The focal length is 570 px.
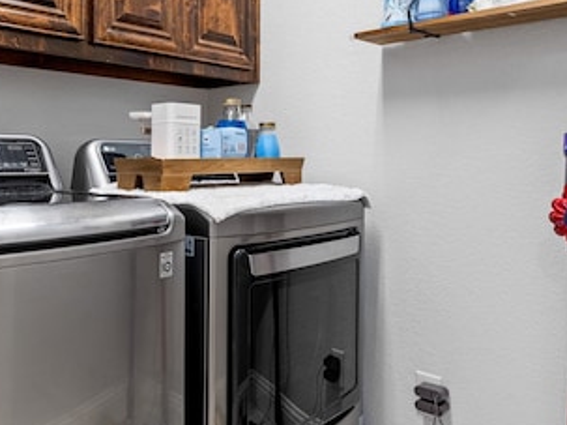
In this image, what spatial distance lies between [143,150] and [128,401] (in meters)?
0.92

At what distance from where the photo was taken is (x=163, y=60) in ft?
6.01

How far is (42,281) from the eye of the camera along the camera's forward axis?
1035mm

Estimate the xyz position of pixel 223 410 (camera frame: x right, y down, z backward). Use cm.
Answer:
(-15, 47, -141)

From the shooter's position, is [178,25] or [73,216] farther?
[178,25]

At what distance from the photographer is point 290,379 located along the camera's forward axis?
160 cm

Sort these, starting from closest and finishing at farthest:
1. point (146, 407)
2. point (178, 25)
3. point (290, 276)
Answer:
point (146, 407)
point (290, 276)
point (178, 25)

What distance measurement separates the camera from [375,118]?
193 cm

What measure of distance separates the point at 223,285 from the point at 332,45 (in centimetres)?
103

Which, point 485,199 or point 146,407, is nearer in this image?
point 146,407

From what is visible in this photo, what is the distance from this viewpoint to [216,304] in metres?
1.37

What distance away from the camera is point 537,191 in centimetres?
166

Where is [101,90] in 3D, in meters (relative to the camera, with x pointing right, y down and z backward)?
(-0.65, -0.43, -1.93)

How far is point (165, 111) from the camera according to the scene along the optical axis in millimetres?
1572

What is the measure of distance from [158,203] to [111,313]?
0.87 feet

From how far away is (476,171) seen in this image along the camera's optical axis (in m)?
1.75

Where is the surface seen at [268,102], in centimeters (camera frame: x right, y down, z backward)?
(-7, -44, -221)

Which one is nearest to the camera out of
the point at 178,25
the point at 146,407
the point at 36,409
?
the point at 36,409

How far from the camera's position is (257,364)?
1.48 metres

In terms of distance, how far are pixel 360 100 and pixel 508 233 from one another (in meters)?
0.62

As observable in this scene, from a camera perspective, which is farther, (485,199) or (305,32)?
(305,32)

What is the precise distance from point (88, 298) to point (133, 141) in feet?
2.88

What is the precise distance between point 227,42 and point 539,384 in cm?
145
